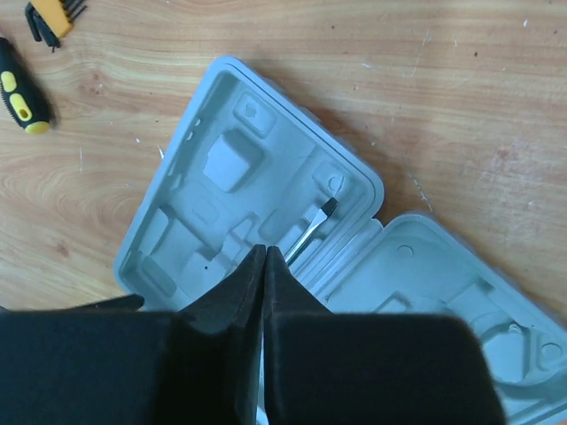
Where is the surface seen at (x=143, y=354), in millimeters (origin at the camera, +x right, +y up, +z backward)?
(-12, -13, -31)

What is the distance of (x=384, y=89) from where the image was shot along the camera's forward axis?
17.7 centimetres

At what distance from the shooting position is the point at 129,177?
27.1 cm

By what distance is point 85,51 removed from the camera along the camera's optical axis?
0.838 feet

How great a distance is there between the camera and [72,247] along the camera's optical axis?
328 millimetres

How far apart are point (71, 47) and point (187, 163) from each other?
0.139 meters

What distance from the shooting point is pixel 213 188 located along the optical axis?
23.1cm

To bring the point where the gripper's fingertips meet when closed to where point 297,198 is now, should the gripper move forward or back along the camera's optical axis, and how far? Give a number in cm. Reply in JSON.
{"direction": "forward", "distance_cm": 5.8}

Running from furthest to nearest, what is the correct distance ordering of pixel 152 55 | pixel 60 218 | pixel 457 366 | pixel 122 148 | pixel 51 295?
pixel 51 295
pixel 60 218
pixel 122 148
pixel 152 55
pixel 457 366

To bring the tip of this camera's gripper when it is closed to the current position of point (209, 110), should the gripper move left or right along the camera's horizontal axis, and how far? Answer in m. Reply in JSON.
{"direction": "left", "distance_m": 0.036}

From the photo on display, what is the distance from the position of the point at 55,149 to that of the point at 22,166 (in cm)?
5.8

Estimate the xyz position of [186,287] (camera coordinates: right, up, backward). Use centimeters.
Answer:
(-6.9, -5.7, -25.3)

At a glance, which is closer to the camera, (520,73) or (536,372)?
(520,73)

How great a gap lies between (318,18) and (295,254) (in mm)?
130

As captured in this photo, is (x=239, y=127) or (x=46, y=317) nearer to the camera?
(x=46, y=317)

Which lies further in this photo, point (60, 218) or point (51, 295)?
point (51, 295)

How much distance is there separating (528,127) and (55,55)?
32.5 centimetres

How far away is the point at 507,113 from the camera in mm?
158

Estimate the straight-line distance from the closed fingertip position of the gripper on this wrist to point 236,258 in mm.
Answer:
86

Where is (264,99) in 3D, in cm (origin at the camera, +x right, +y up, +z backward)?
(-1.0, 6.4, -19.9)

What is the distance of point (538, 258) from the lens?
0.552ft

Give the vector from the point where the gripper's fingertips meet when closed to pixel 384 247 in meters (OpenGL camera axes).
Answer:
(0.063, -0.001, -0.039)

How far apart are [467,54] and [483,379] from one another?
170mm

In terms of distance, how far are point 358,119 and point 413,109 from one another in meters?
0.028

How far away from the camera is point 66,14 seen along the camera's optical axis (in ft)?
0.815

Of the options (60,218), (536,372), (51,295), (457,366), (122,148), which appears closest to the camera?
(457,366)

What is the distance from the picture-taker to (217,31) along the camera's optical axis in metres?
0.207
